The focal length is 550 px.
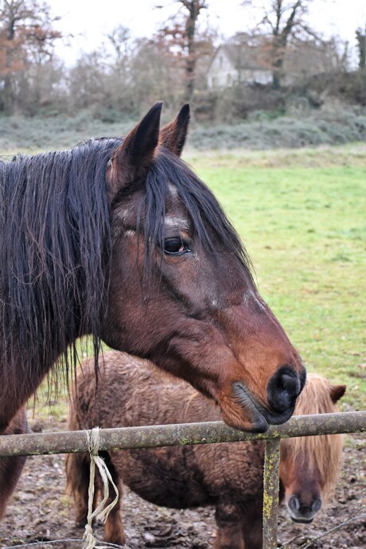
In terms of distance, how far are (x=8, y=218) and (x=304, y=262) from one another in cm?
1067

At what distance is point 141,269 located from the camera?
1881 mm

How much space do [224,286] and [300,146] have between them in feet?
80.7

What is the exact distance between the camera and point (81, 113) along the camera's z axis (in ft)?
88.0

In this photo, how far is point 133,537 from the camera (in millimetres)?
4250

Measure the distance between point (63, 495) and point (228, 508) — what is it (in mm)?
1776

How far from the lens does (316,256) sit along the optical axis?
489 inches

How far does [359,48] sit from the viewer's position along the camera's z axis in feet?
105

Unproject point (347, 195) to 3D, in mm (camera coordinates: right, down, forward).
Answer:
(5222, -2516, 17500)

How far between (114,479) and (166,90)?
26.4 meters

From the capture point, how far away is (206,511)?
4.68 m

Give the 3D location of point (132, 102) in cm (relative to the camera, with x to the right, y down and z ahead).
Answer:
(-262, -893, 2853)

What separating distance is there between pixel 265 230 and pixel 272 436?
12878mm

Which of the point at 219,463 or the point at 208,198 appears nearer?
the point at 208,198

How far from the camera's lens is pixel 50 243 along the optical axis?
1.90 meters

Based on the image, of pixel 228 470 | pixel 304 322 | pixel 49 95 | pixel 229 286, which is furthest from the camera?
pixel 49 95

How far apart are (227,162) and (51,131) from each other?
281 inches

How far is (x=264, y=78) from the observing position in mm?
34906

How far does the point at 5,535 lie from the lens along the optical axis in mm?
4078

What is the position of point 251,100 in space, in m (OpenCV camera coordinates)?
(3.97, -10.14, 32.12)

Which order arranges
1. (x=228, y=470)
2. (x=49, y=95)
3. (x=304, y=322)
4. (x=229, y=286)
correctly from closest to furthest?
(x=229, y=286) < (x=228, y=470) < (x=304, y=322) < (x=49, y=95)

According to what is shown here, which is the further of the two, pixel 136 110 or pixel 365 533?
pixel 136 110

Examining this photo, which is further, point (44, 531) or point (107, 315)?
point (44, 531)
